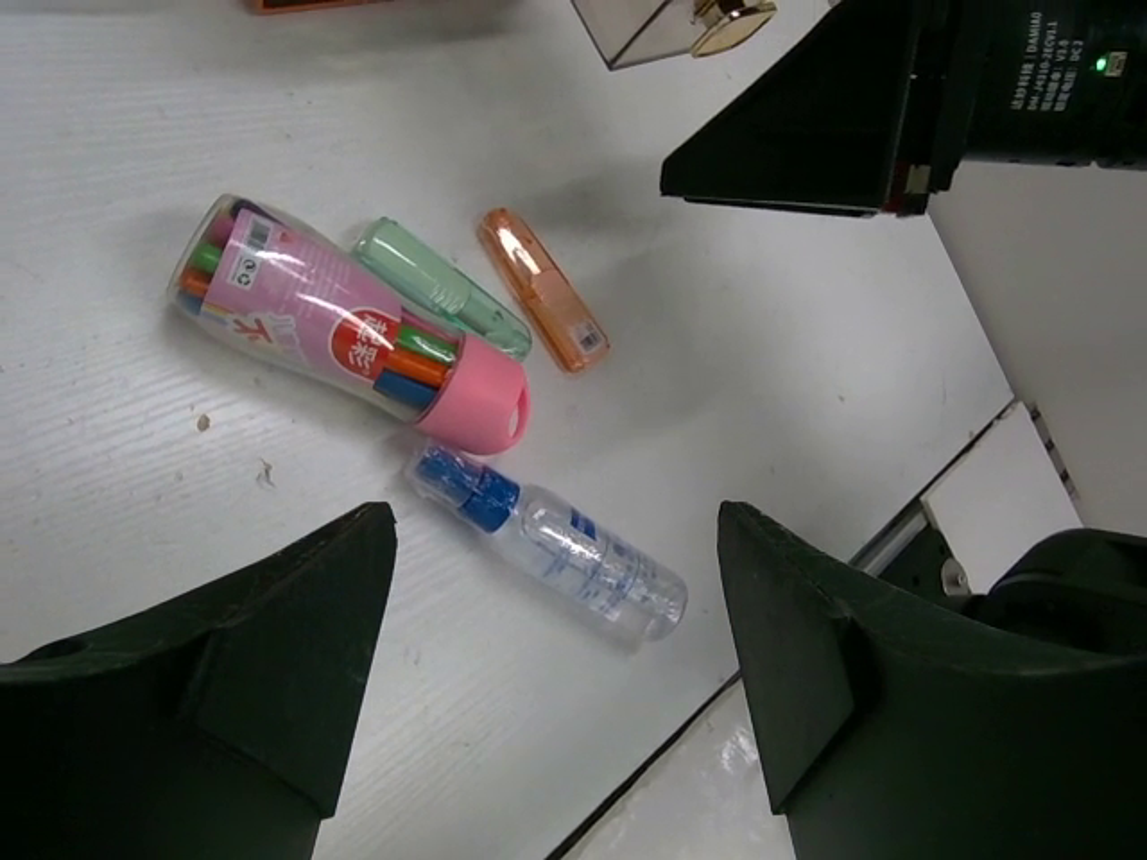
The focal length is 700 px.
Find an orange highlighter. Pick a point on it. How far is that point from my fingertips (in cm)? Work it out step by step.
Where the fingertips would meet: pixel (550, 516), depth ≈ 14.9 cm
Orange highlighter: pixel (551, 303), depth ≈ 32.6 cm
Ahead = object depth − fingertip depth = 32.6 − 14.9 = 17.7 cm
Right of the fingertips ≈ -0.7 cm
Down from the fingertips ≈ -7.9 cm
Straight-line distance = √(ahead² + right² + down²) = √(17.7² + (-0.7)² + (-7.9)²) = 19.4 cm
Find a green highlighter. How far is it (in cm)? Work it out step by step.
Position in the image: (388, 249)
Opposite edges: (366, 233), (526, 353)
Span in pixels = √((526 − 366)² + (353 − 233)²) = 200 px
Actual span ≈ 8.4 cm
Distance from the camera = focal length × actual span ÷ span in pixels = 700 × 8.4 ÷ 200 = 29.4 cm
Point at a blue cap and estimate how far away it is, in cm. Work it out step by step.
Position in the image: (479, 493)
Opposite edges: (416, 457), (511, 514)
Span in pixels = √((511 − 416)² + (514 − 457)²) = 111 px
Actual span ≈ 4.3 cm
Distance from the camera = focal length × actual span ÷ span in pixels = 700 × 4.3 ÷ 111 = 27.1 cm
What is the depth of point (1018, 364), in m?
0.585
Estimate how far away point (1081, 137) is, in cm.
23.5
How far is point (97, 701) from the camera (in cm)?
5.9
